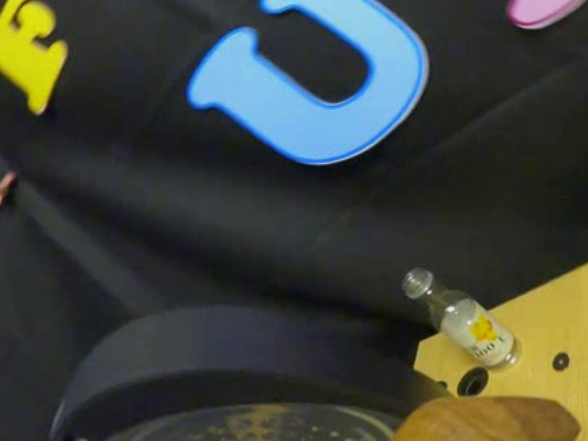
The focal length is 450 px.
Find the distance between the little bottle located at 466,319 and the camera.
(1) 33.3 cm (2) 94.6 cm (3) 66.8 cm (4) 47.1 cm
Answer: (4)
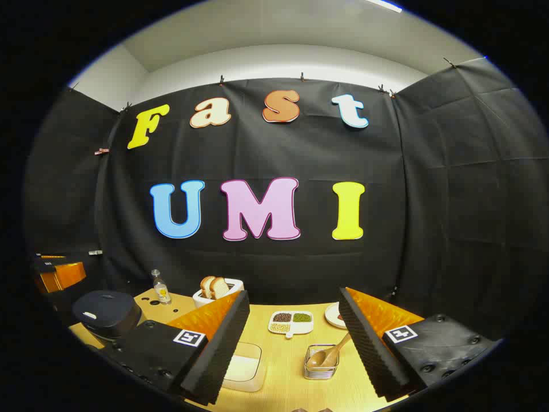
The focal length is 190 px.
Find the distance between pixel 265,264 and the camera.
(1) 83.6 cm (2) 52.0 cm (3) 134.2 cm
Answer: (1)
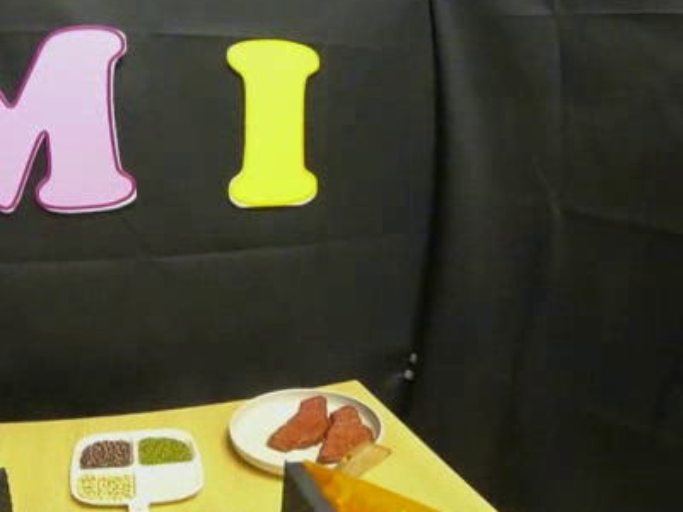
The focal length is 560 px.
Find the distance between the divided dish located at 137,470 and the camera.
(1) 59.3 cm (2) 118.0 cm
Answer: (1)
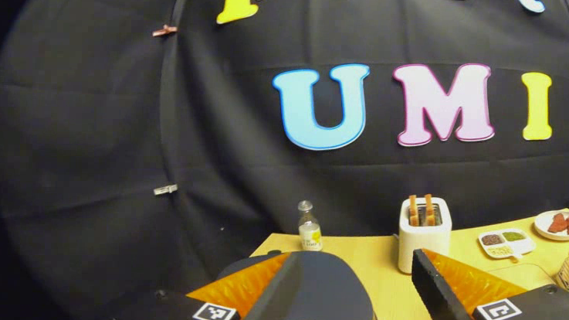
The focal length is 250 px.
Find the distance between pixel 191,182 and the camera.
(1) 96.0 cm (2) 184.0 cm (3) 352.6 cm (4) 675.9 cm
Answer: (1)
